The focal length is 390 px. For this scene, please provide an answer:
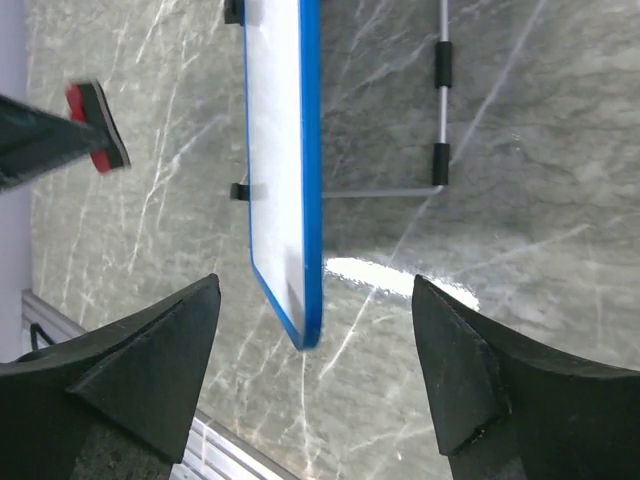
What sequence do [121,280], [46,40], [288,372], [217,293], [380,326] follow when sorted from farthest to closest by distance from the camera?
[46,40], [121,280], [288,372], [380,326], [217,293]

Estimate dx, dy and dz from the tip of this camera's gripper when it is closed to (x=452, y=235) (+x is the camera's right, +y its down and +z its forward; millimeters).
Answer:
(85, -20, 104)

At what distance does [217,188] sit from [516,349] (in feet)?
1.10

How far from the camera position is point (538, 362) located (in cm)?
7.1

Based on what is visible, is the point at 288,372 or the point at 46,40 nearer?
the point at 288,372

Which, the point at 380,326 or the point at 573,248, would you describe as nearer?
the point at 573,248

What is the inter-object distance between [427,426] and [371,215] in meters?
0.15

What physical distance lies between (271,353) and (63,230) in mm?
422

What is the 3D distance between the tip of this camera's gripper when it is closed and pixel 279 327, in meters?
0.21

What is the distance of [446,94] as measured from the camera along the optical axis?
0.25m

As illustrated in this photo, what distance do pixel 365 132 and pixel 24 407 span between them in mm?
257

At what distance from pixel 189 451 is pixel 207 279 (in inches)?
15.36

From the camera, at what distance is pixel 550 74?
0.704 ft

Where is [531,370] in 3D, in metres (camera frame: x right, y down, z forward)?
(0.034, 0.022, 0.066)

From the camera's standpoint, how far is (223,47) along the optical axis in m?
0.35

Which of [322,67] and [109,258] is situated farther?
[109,258]

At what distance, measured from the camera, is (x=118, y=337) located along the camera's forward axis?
88 millimetres

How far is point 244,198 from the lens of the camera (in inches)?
12.67

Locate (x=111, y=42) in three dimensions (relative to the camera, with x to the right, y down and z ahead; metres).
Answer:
(-0.256, -0.231, 0.459)

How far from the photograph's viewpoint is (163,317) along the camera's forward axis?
0.333 ft

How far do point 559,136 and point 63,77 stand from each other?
1.998 feet

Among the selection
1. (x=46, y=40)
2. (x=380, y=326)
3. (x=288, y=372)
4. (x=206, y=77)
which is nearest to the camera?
(x=380, y=326)

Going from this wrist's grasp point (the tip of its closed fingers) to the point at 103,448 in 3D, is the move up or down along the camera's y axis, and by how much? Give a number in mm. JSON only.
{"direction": "down", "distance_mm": 22}

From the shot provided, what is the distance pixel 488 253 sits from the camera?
0.793ft

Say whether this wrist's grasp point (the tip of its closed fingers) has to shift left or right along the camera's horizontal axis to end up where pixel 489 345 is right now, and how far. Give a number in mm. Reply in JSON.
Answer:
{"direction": "right", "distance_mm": 40}

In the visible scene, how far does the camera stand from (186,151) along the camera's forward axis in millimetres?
398

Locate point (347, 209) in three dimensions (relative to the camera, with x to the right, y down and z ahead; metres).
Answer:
(0.015, -0.022, 0.296)
